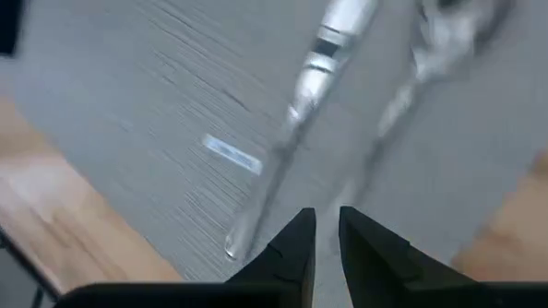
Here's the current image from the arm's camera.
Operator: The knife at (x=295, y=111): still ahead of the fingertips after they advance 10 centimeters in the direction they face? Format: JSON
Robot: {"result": false}
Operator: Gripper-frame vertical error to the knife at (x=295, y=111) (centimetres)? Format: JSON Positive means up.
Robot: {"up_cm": 2.5}
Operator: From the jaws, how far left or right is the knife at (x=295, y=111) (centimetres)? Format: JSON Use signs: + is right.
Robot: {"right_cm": -1.2}
